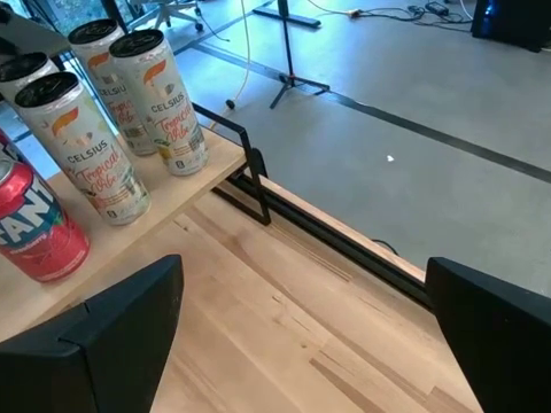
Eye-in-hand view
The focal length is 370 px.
Tell me if the white can at (21,70) is further right than the fingers. (Y/N) Answer: N.
Check the wrist cam and decide if the hand goes up or down to aim at the white can at (21,70). Answer: Up.
By how much, and which way, is the red can at (2,199) off to the side of the gripper? (Unit: m) Answer: Left: 0.231 metres.
How far ahead along the tool axis is the white can at (21,70) from the TCP? (Unit: m) Answer: 0.273 metres.
i need the depth for the red can at (2,199)
(Unit: m) Answer: 0.292 metres.
